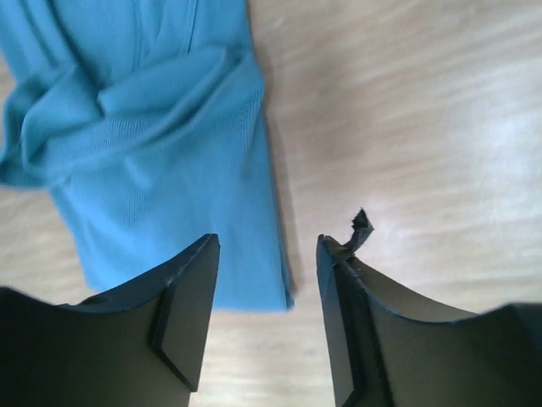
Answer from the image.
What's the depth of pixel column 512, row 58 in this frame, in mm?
~145 millimetres
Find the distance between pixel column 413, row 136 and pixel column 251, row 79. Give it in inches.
~3.5 inches
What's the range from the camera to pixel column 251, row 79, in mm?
~176 millimetres
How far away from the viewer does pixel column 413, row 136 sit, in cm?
~16.9 centimetres
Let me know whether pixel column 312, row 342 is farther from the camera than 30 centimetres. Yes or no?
no
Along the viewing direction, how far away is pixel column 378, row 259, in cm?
~20.0 centimetres
